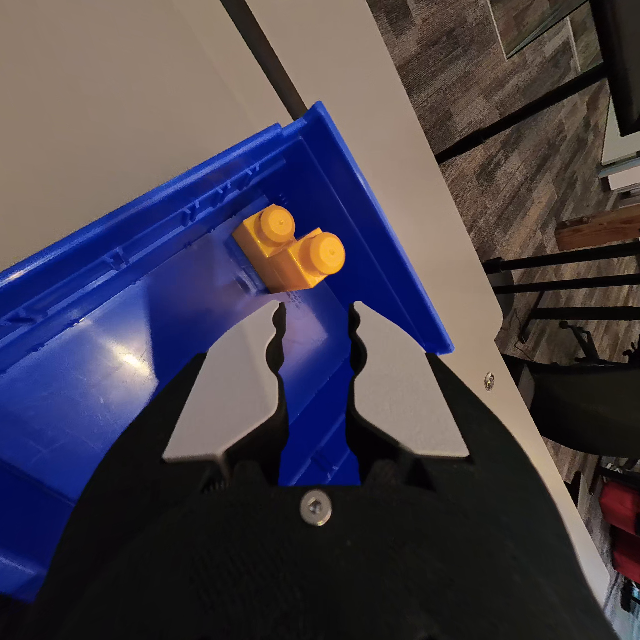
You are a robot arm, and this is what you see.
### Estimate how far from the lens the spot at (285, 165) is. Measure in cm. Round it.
21 cm

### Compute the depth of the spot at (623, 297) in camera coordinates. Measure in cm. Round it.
336 cm

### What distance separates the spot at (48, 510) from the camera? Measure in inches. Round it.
7 in

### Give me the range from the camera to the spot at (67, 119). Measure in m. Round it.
0.18 m

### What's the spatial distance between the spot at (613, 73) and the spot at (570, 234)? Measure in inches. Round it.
92 in

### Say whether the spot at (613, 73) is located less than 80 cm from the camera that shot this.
Yes

